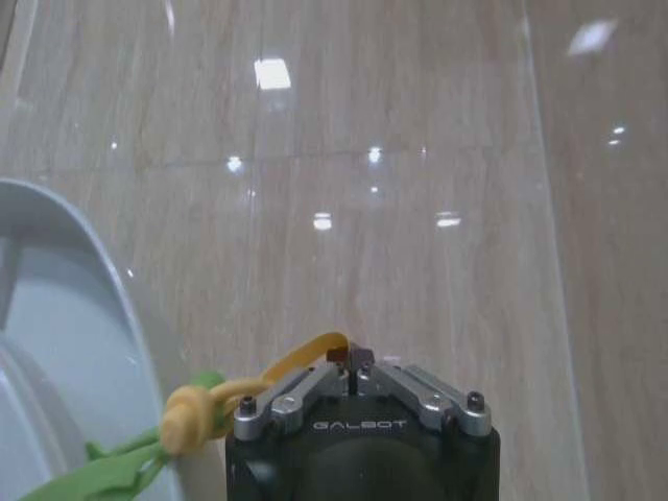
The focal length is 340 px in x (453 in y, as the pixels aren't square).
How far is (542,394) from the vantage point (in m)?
0.566

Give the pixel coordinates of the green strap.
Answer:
(116, 475)

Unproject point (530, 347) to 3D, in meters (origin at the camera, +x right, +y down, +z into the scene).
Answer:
(0.337, 0.120, 0.581)

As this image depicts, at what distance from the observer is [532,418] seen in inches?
22.01

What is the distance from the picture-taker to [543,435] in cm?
55.3

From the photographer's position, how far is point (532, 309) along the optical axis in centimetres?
59.3

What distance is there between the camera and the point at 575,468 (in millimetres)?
540

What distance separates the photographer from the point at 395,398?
5.72 inches

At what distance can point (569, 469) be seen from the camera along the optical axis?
0.541 metres

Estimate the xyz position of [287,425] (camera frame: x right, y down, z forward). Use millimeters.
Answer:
(-18, 48, 125)

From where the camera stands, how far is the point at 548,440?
1.807ft
